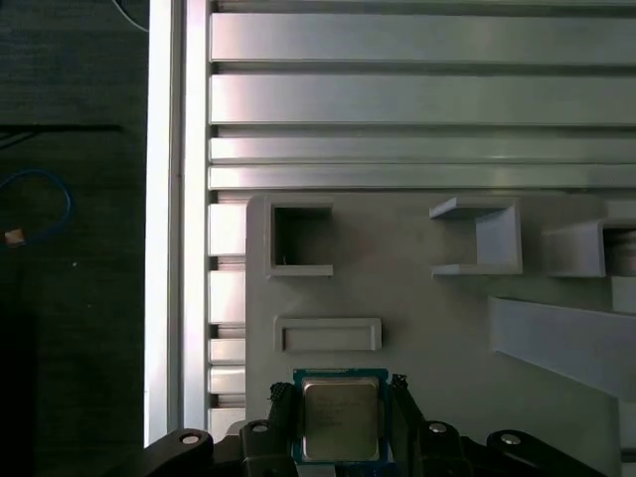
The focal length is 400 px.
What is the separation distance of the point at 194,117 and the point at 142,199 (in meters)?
0.945

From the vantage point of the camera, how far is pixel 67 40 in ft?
3.690

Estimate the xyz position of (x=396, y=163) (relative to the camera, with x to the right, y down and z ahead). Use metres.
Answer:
(0.049, -0.049, 0.242)

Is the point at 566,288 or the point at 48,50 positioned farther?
the point at 48,50

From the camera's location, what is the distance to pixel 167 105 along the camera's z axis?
239mm

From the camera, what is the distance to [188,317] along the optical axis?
0.232m

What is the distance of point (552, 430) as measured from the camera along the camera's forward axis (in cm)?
22.8

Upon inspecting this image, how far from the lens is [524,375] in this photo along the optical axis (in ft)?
0.752

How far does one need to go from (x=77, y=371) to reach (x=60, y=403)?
9.6 cm

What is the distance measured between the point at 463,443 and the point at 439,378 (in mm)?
121

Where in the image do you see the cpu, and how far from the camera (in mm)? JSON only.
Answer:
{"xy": [338, 422], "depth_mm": 151}

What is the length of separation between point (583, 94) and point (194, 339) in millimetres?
286

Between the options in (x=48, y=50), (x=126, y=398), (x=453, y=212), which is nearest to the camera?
(x=453, y=212)

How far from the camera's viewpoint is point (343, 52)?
245mm

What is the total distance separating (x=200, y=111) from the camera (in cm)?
24.0

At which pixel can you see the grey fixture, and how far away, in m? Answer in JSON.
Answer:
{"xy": [417, 299], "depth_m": 0.230}

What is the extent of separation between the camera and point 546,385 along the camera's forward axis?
0.753 ft

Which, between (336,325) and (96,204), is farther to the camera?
(96,204)

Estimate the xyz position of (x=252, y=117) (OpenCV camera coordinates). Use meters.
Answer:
(-0.039, -0.077, 0.240)
